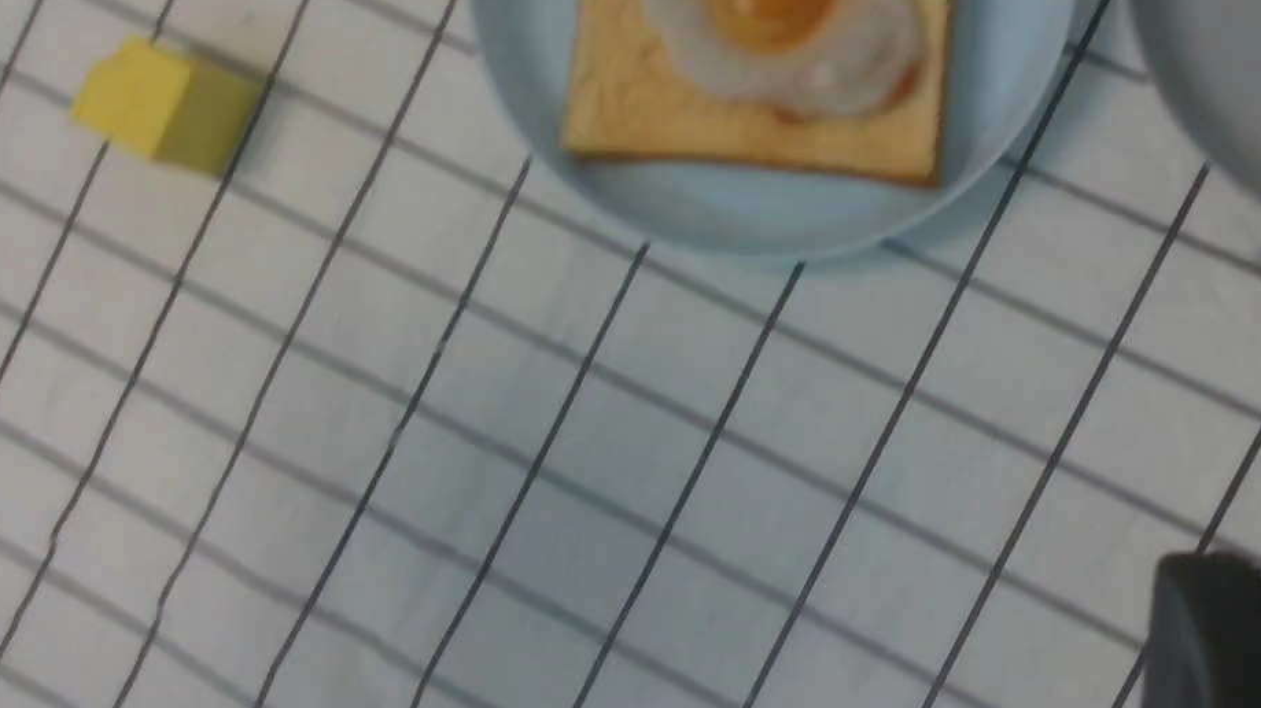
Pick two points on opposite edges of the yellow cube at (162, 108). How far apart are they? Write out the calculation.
Real size ≈ 3.4 cm
Edges: (143, 156), (183, 56)
Size in the image = sqrt((183 - 143)^2 + (156 - 56)^2) = 108 px
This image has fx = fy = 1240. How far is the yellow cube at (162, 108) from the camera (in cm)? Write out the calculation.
Depth = focal length * real size / size in the image = 1240 * 3.4 / 108 = 39.0 cm
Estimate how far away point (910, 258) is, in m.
0.38
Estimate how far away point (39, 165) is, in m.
0.44
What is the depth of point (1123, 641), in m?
0.37
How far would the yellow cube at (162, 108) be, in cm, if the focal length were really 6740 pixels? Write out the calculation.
Depth = focal length * real size / size in the image = 6740 * 3.4 / 108 = 212.2 cm
